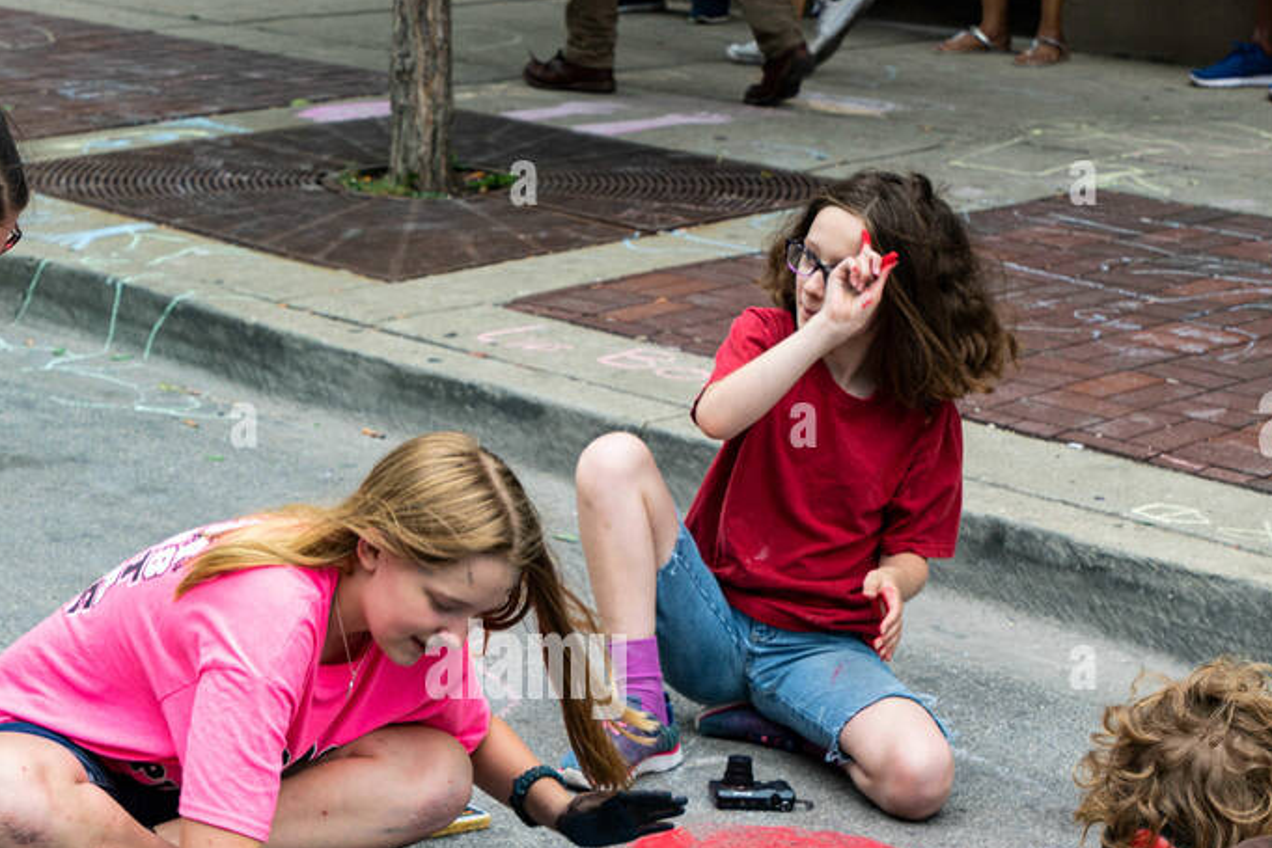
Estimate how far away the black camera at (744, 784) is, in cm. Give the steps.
Endpoints: (708, 791), (796, 793)
True size ≈ 15.3 cm
Size in pixels = √((796 − 708)² + (793 − 791)²) = 88 px
Focal length ≈ 2550 px
Distance from the camera = focal length × true size ÷ size in pixels = 2550 × 15.3 ÷ 88 = 443.4 cm
